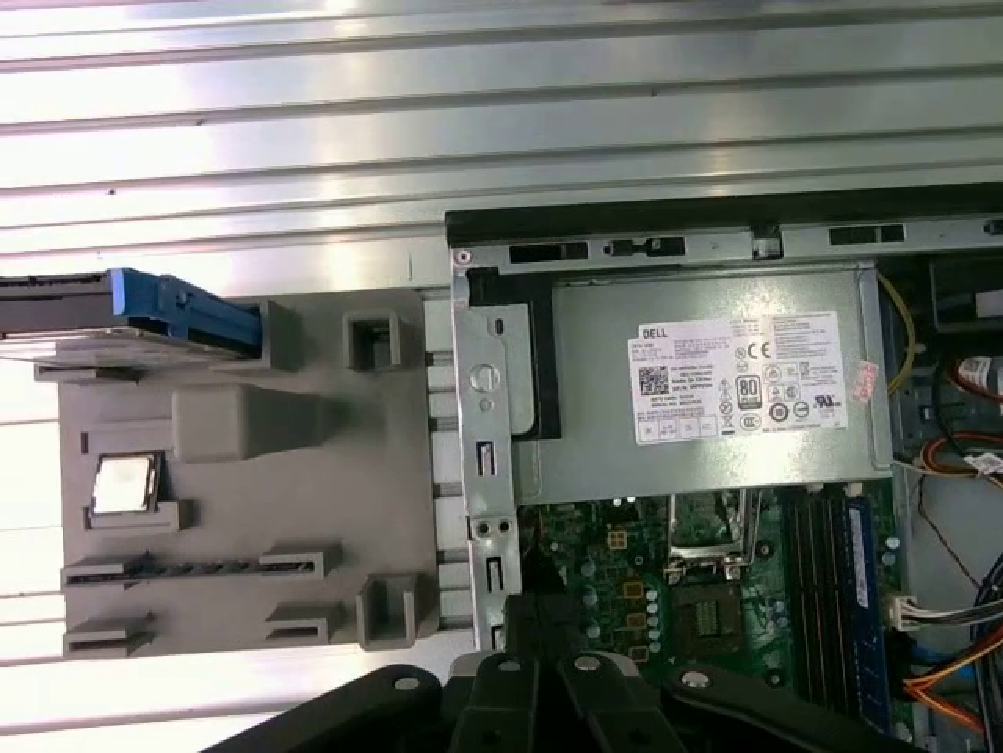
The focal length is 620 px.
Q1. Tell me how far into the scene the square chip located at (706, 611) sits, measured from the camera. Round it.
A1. 36 centimetres or so.

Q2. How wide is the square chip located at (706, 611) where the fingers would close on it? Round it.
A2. Approximately 4 centimetres.

